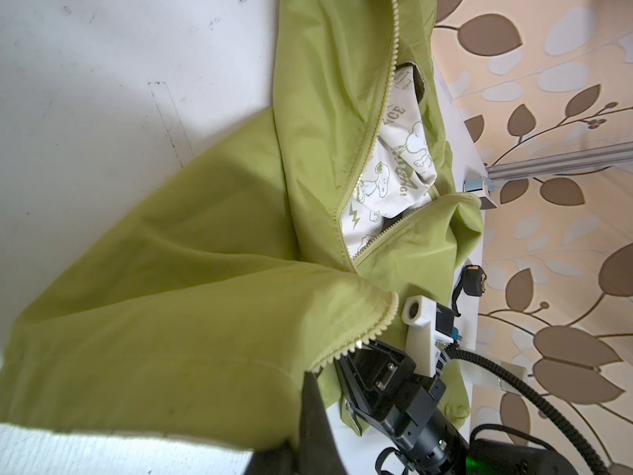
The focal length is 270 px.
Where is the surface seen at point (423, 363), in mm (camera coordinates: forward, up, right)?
(287, -124, 111)

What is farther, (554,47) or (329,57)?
(554,47)

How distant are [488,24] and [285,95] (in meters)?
0.49

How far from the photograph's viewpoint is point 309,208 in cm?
23.2

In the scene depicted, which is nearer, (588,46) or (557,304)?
(588,46)

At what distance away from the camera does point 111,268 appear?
14.4cm

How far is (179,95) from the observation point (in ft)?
0.60

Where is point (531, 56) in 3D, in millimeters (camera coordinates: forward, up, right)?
(541, 325, 409)

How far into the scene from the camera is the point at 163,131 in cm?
17.5

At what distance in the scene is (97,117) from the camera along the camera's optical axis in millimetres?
148

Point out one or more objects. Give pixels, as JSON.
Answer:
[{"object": "fabric", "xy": [184, 287]}]

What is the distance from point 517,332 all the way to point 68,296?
0.90 meters

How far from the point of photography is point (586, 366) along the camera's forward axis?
0.63 meters

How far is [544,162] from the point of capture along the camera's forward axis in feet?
2.56

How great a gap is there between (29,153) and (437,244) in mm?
354

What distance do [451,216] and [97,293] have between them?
33.7 cm

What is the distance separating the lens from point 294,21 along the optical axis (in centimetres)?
23.3

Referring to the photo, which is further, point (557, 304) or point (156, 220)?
point (557, 304)
